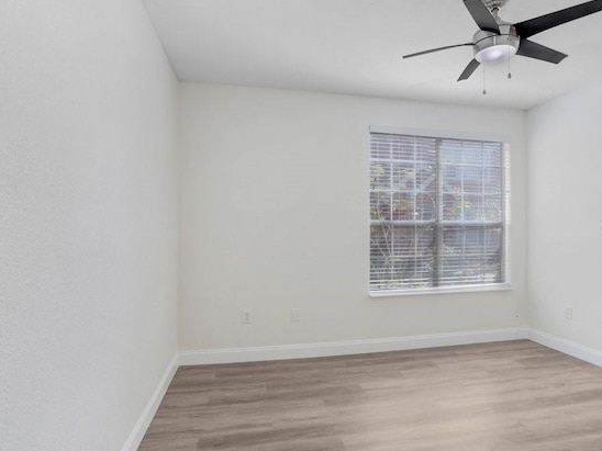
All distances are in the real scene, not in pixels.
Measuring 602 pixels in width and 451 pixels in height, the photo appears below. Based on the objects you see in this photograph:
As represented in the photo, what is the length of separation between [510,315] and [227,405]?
126 inches

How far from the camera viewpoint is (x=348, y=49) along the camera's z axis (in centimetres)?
265

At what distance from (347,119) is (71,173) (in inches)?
108

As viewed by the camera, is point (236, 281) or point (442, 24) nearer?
point (442, 24)

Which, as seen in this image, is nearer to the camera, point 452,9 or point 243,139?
point 452,9

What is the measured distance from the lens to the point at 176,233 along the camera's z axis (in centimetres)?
316

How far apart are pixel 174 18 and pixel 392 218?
2597 millimetres

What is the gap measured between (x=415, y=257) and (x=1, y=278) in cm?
346

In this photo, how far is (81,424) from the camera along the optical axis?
1.37m

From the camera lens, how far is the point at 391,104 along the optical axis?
364cm

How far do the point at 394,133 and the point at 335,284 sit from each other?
170cm

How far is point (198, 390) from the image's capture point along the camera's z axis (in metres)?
2.78

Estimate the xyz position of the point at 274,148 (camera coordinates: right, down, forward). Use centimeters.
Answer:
(-26, -75, 340)

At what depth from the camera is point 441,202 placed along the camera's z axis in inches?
148

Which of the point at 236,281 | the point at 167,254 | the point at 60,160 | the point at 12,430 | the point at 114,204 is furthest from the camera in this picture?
the point at 236,281

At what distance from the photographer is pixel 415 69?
115 inches

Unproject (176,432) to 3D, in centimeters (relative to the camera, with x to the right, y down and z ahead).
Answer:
(-77, 129, 220)

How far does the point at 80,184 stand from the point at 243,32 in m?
1.66

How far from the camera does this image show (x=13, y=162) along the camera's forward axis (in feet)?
3.23

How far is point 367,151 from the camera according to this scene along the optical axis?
357 centimetres

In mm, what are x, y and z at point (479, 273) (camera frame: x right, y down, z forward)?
(2024, 548, 3856)

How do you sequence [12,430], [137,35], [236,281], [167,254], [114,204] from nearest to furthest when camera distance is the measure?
[12,430]
[114,204]
[137,35]
[167,254]
[236,281]

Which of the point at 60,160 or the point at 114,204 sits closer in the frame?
the point at 60,160
